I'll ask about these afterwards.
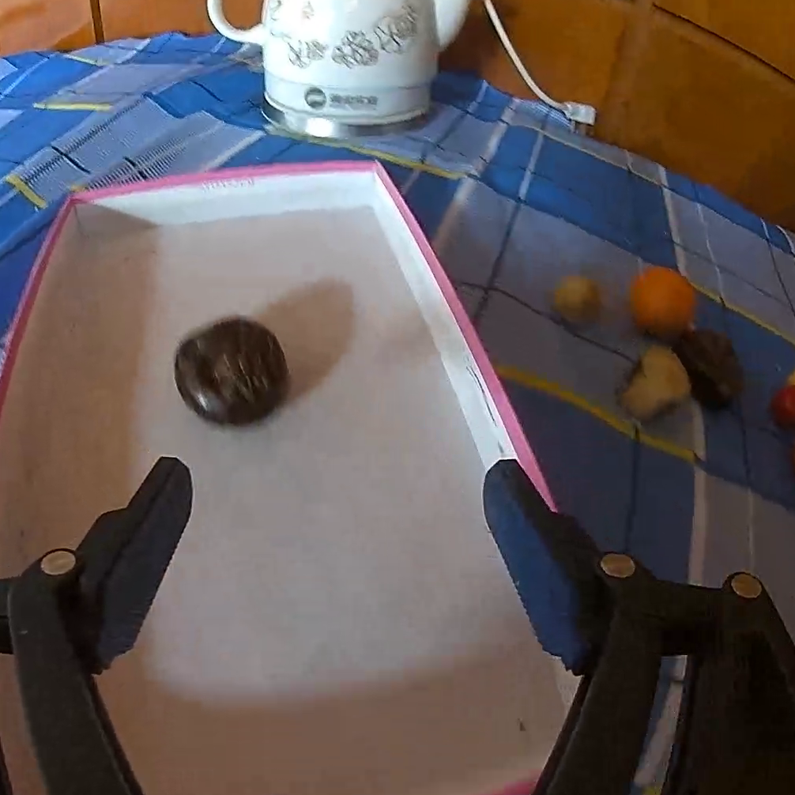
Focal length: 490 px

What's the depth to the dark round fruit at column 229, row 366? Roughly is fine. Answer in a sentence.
It's roughly 174 millimeters from the lens.
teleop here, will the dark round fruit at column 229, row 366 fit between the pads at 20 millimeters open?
Nope.
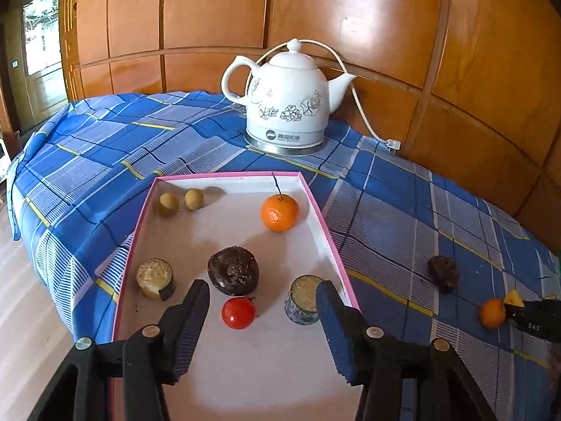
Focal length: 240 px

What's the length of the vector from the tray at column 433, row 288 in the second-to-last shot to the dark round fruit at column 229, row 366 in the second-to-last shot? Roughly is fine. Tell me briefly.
Looks like 95 millimeters.
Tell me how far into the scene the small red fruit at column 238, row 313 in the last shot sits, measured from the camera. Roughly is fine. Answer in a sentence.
The camera is 170 millimeters from the small red fruit at column 238, row 313 in the last shot.
